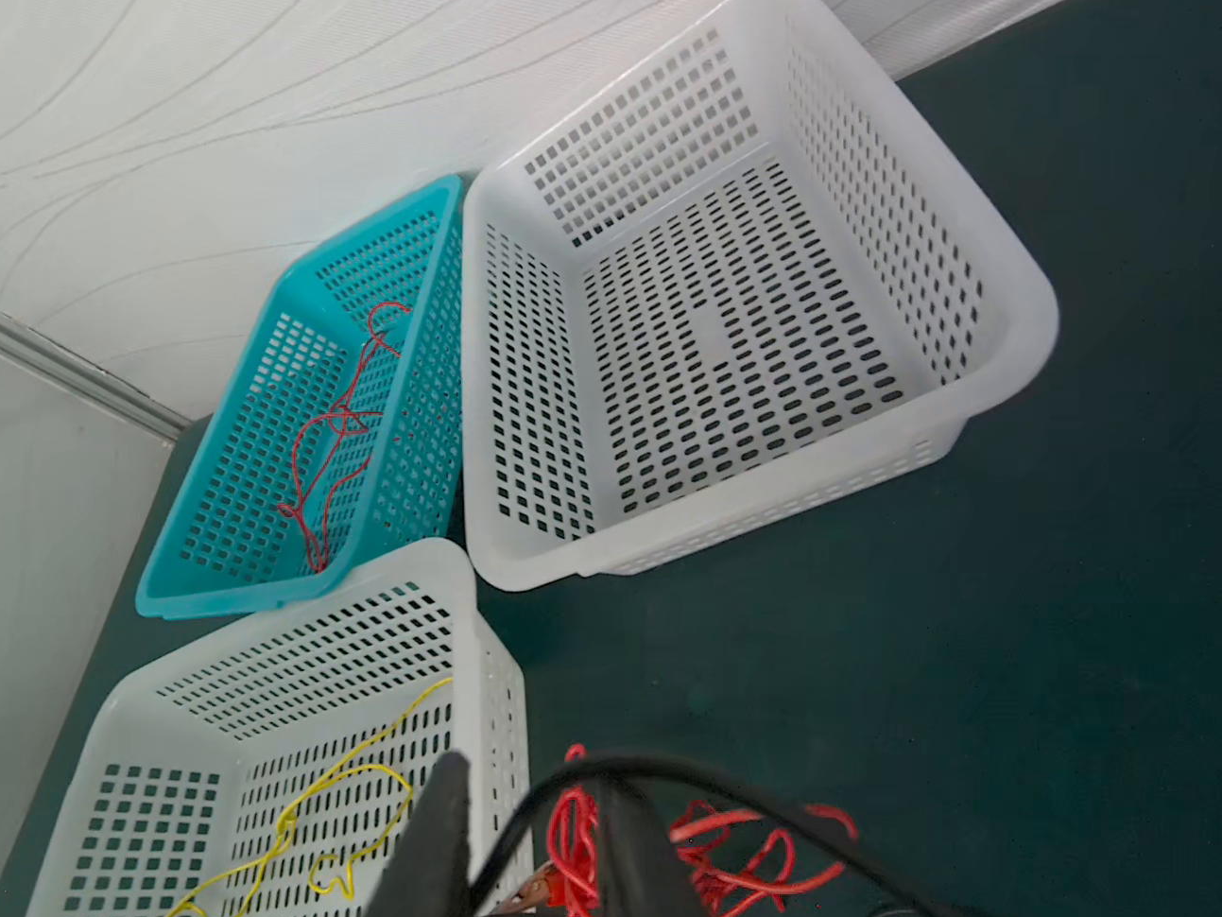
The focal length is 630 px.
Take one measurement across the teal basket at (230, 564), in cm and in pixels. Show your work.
Actual span ≈ 33.9 cm
Edge pixels: (267, 609), (461, 182)
Span in pixels = √((461 − 267)² + (609 − 182)²) = 469 px
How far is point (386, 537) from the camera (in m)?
0.402
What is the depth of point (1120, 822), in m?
0.226
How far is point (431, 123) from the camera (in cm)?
52.6
